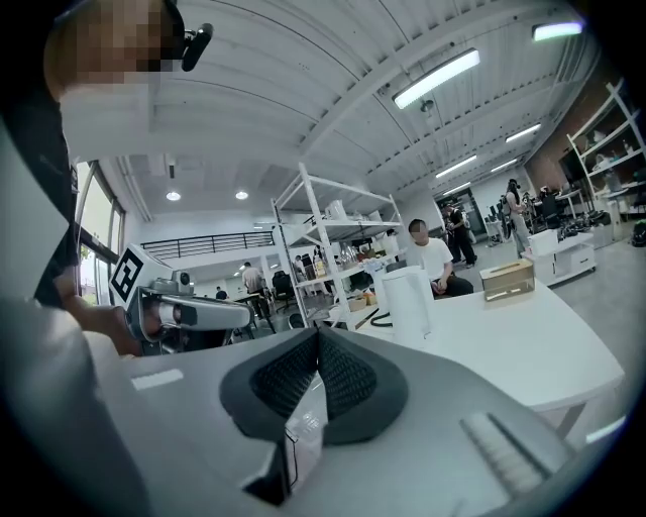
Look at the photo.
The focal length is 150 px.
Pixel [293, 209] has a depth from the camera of 5.7 feet.
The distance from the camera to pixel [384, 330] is 1.9 feet.
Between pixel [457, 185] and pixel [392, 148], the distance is 12.4 feet.
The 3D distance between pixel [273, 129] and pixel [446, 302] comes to 7.9 feet.
